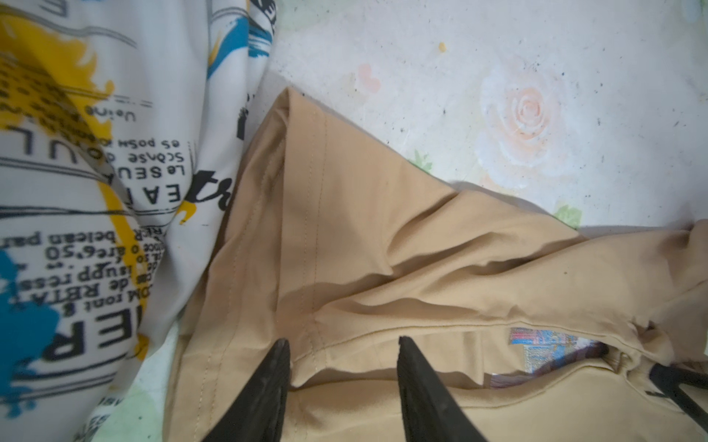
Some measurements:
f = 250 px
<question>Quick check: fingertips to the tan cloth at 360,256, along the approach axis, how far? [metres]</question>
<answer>Around 0.050 metres.</answer>
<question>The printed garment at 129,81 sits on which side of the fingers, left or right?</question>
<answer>Left.</answer>
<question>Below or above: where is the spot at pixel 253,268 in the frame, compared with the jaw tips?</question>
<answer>Above.</answer>
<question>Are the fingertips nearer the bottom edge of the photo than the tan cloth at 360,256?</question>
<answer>Yes.</answer>
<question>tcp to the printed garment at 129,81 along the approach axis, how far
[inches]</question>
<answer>Around 1.2 inches.</answer>
